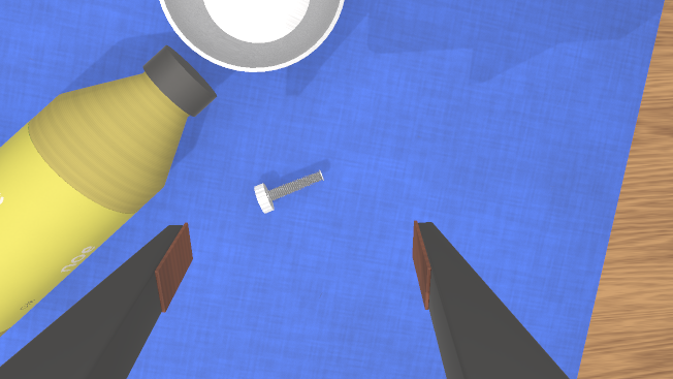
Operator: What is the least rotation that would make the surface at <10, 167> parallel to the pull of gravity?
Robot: 61°
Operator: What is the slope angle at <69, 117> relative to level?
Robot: 38°
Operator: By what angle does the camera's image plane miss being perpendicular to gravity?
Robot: 10°
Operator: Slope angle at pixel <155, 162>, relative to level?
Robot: 62°
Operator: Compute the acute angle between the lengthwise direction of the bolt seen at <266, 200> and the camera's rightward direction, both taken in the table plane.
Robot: 22°
